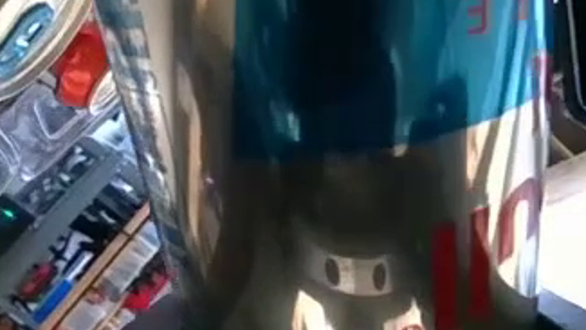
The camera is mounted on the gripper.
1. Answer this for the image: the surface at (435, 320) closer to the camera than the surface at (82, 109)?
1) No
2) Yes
2
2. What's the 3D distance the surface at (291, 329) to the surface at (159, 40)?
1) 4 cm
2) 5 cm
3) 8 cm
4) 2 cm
1
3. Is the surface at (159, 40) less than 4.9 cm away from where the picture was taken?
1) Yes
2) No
2
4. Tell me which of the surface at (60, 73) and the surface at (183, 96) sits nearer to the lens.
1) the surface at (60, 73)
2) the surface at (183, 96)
2
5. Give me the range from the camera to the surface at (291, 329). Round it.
7 cm
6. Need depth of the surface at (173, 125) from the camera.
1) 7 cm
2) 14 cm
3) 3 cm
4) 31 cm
1
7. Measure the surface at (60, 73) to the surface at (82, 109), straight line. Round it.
3 cm
